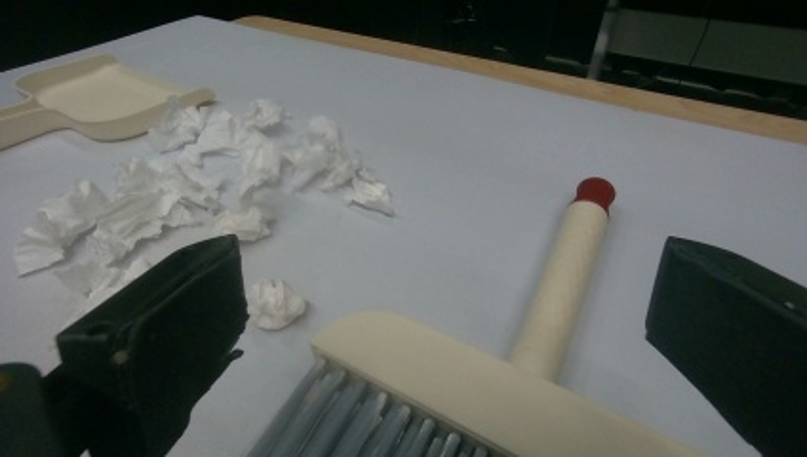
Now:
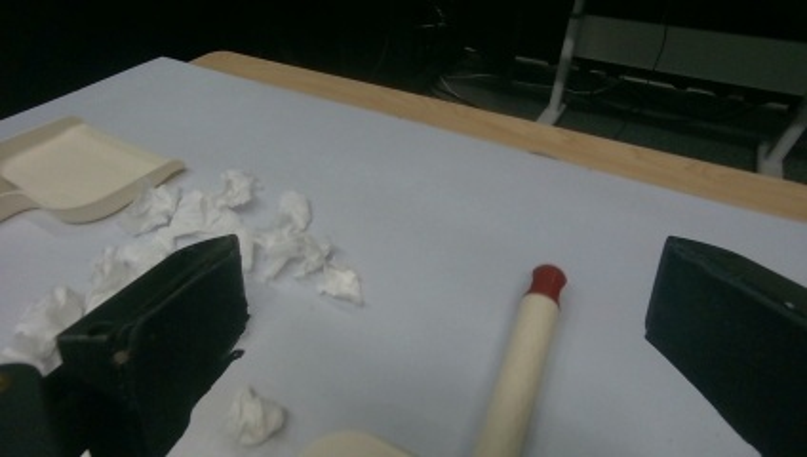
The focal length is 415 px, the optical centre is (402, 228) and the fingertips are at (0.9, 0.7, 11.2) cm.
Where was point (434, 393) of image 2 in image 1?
[470, 291]
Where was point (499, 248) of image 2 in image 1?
[539, 170]
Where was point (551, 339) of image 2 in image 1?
[600, 244]
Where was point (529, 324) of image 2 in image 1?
[577, 226]
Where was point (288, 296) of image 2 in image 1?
[315, 205]
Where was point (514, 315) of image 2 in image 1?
[558, 222]
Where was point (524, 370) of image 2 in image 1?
[571, 268]
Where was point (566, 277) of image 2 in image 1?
[615, 190]
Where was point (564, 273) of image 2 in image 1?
[613, 186]
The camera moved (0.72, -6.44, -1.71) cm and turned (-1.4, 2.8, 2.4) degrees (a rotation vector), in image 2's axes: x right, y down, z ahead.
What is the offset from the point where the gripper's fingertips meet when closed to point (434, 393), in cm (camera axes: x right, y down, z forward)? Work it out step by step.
In image 1: (470, 291)
Lens distortion: small
With the camera's turn undone = (470, 291) rotated by (1.4, -2.8, -2.4) degrees = (451, 278)
Shift in y = 278 - 393 = -115 px
Pixels from centre = 278 - 228 = 50 px
Depth = (focal length * move down - pixels from centre * move ahead) / shift = (415 * (-6.44) - 50 * (-1.71)) / (-115) = (-2672.6 - (-85.5)) / (-115) = -2587.1 / (-115) = 22.5 cm
Right of the camera = (x - centre x) * depth / focal length = (434 - 402) * 22.5 / 415 = 1.7 cm
Down from the camera = (y - centre y) * depth / focal length = (393 - 228) * 22.5 / 415 = 8.9 cm
From the fingertips = (right, down, depth) - fingertips = (1.7, 8.9, 22.5) - (0.9, 0.7, 11.2) = (0.8, 8.2, 11.3) cm
Is that point where the fingertips would close? no
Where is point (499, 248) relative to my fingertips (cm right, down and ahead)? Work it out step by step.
In image 1: (539, 170)
Lens distortion: small
With the camera's turn undone = (539, 170) rotated by (1.4, -2.8, -2.4) degrees = (515, 155)
Shift in y = 155 - 248 = -93 px
Pixels from centre = 155 - 228 = -73 px
Depth = (focal length * move down - pixels from centre * move ahead) / shift = (415 * (-6.44) - (-73) * (-1.71)) / (-93) = (-2672.6 - 124.83) / (-93) = -2797.43 / (-93) = 30.1 cm
Right of the camera = (x - centre x) * depth / focal length = (499 - 402) * 30.1 / 415 = 7.0 cm
Down from the camera = (y - centre y) * depth / focal length = (248 - 228) * 30.1 / 415 = 1.5 cm
From the fingertips = (right, down, depth) - fingertips = (7.0, 1.5, 30.1) - (0.9, 0.7, 11.2) = (6.1, 0.8, 18.9) cm
Is that point where the fingertips would close? no
